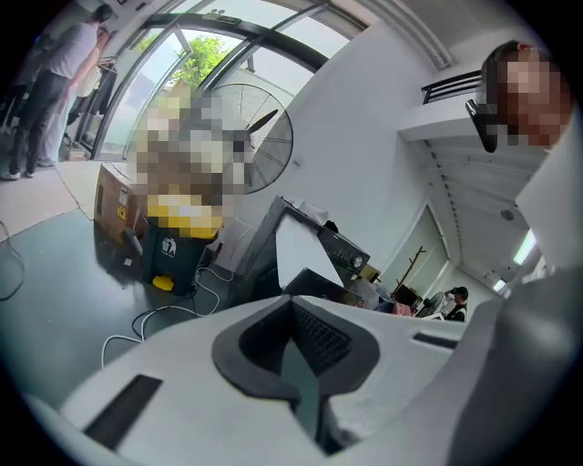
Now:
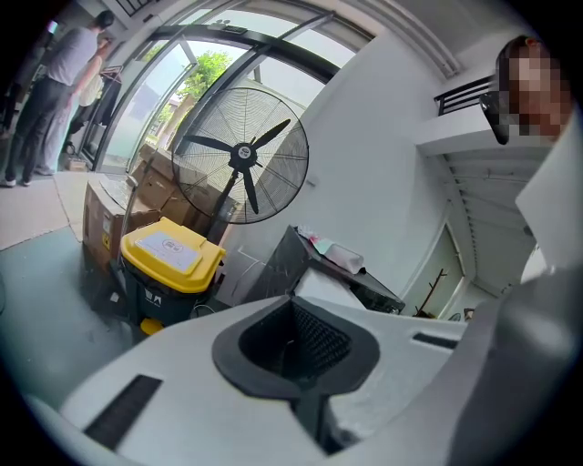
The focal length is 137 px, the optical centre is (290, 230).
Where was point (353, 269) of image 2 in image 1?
[321, 221]
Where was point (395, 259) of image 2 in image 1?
[375, 234]
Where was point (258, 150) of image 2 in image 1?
[251, 134]
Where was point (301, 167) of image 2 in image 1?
[287, 149]
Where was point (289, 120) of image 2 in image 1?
[277, 110]
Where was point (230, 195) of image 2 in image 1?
[228, 171]
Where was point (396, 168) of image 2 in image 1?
[376, 152]
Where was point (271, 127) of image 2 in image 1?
[262, 116]
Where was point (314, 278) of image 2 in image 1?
[289, 219]
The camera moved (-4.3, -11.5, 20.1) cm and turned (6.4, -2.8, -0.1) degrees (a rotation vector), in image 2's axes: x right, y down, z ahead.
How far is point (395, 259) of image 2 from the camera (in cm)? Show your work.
Same point in image 1: (375, 234)
Lens distortion: too large to triangulate
Depth ≈ 141.6 cm
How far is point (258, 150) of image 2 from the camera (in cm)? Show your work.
Same point in image 1: (251, 134)
Lens distortion: too large to triangulate
Depth ≈ 71.1 cm
